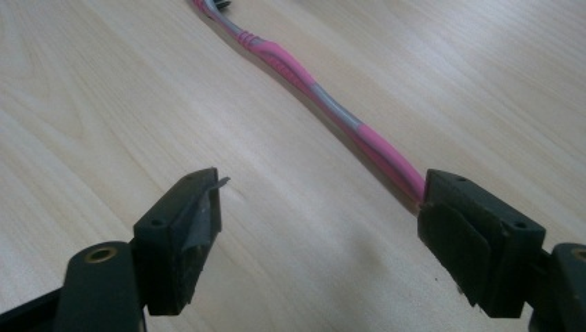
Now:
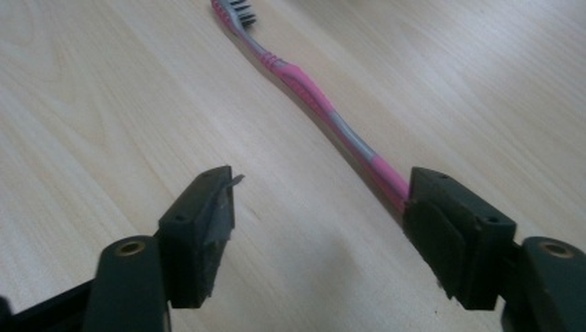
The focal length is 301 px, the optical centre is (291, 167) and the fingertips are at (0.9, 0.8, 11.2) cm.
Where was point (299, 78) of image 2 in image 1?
[277, 53]
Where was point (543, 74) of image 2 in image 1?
[546, 40]
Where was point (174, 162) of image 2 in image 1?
[156, 149]
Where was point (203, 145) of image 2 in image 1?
[184, 130]
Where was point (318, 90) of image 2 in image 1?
[298, 64]
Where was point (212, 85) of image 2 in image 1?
[189, 69]
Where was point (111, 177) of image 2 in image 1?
[91, 168]
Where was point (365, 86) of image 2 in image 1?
[348, 58]
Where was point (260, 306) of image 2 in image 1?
[261, 296]
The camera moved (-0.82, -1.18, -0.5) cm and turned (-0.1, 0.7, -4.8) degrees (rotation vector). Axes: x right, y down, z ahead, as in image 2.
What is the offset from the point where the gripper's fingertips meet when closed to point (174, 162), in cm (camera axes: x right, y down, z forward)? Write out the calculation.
In image 1: (156, 149)
Lens distortion: small
Corrected for the turn = (156, 149) rotated by (0.1, -0.7, 4.8) degrees = (154, 137)
Shift in y = 137 − 162 = -25 px
Pixels from centre = 137 − 167 = -30 px
Depth = (focal length × move down − pixels from centre × move ahead) / shift = (301 × (-1.18) − (-30) × (-0.5)) / (-25) = (-355.18 − 15) / (-25) = -370.18 / (-25) = 14.8 cm
Right of the camera = (x − centre x) × depth / focal length = (174 − 291) × 14.8 / 301 = -5.8 cm
Down from the camera = (y − centre y) × depth / focal length = (162 − 167) × 14.8 / 301 = -0.2 cm
Offset = (right, down, depth) − fingertips = (-5.8, -0.2, 14.8) − (0.9, 0.8, 11.2) = (-6.7, -1.0, 3.6) cm
Between the fingers? no
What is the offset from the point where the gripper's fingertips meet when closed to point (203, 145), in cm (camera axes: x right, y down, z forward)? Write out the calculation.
In image 1: (184, 130)
Lens distortion: small
Corrected for the turn = (184, 130) rotated by (0.1, -0.7, 4.8) degrees = (183, 120)
Shift in y = 120 − 145 = -25 px
Pixels from centre = 120 − 167 = -47 px
Depth = (focal length × move down − pixels from centre × move ahead) / shift = (301 × (-1.18) − (-47) × (-0.5)) / (-25) = (-355.18 − 23.5) / (-25) = -378.68 / (-25) = 15.1 cm
Right of the camera = (x − centre x) × depth / focal length = (203 − 291) × 15.1 / 301 = -4.4 cm
Down from the camera = (y − centre y) × depth / focal length = (145 − 167) × 15.1 / 301 = -1.1 cm
Offset = (right, down, depth) − fingertips = (-4.4, -1.1, 15.1) − (0.9, 0.8, 11.2) = (-5.3, -1.9, 3.9) cm
Between the fingers? no
